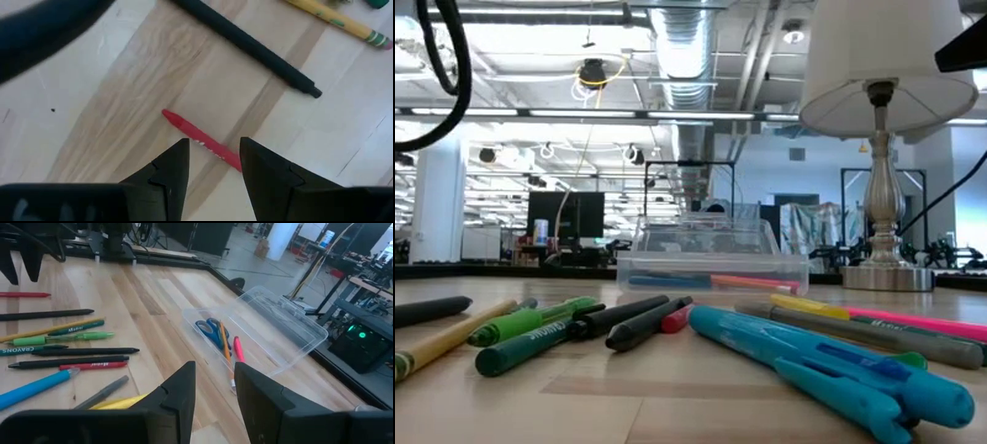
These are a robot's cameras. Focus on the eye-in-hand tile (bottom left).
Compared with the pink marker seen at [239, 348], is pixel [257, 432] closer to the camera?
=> yes
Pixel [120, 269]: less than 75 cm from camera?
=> yes
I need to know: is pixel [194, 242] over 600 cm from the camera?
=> no
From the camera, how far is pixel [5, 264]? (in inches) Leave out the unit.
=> 12.0
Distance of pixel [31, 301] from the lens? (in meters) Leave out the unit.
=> 0.358
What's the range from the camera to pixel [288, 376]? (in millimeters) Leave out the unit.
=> 421
